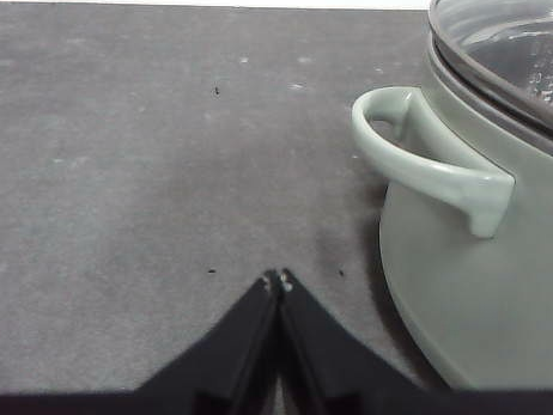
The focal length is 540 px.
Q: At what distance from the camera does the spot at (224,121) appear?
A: Approximately 18.0 in.
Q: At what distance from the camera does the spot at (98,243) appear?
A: Approximately 12.8 in.
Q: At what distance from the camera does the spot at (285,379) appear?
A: Approximately 4.5 in.
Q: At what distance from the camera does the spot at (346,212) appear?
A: Approximately 14.2 in.
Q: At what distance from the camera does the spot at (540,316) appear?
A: Approximately 7.1 in.
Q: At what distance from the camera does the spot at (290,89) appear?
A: Approximately 20.3 in.
